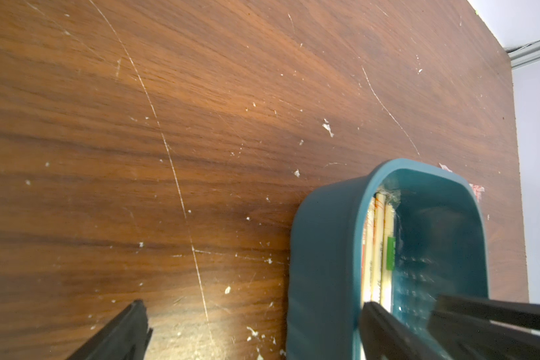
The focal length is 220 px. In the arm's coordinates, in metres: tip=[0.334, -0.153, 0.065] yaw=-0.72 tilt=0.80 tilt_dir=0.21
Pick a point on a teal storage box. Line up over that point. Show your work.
Teal storage box: pixel (439, 230)
Spot straight below the gripper: (211, 276)
Error right in the picture ~ 0.195 m
Error up in the picture ~ 0.020 m
Picture right, in the arm's axes = (cos(yaw), sin(yaw)) = (cos(-0.72), sin(-0.72)) = (0.752, -0.659)
Picture up, in the arm's axes = (-sin(yaw), cos(yaw)) = (0.659, 0.752)
Move = error right * picture right + error up * picture up = 0.195 * (0.752, -0.659) + 0.020 * (0.659, 0.752) = (0.160, -0.113) m
New position = tip + move = (0.334, -0.153) + (0.160, -0.113) = (0.494, -0.266) m
Length of the move = sqrt(0.160**2 + (-0.113)**2) = 0.196 m
Lined up already (within 0.02 m)? 0.196 >= 0.02, so no
